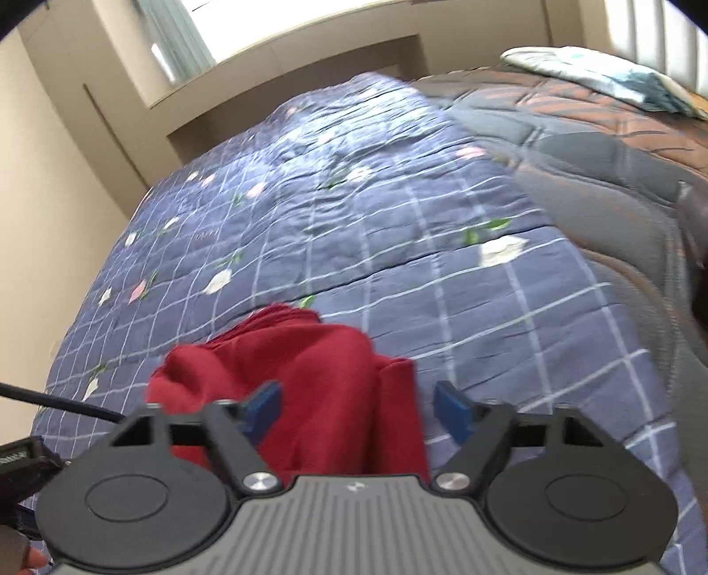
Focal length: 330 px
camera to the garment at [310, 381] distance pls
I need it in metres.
0.202 m.
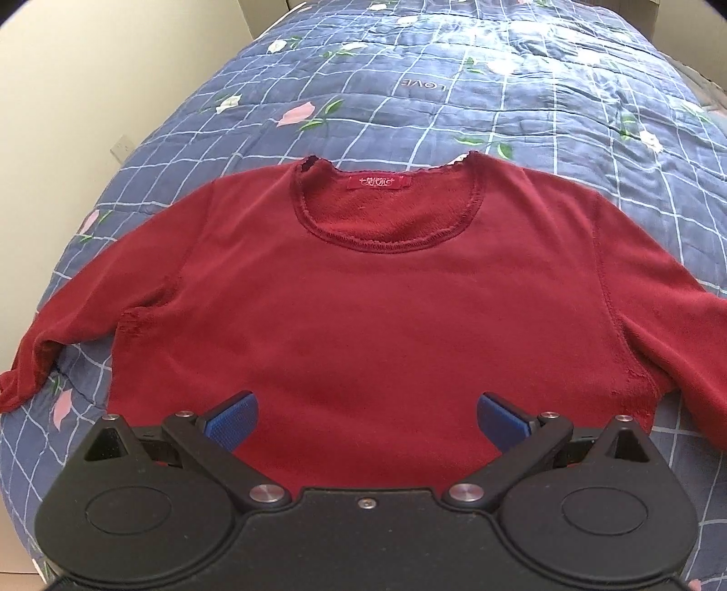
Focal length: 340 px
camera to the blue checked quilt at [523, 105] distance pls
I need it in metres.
0.310 m.
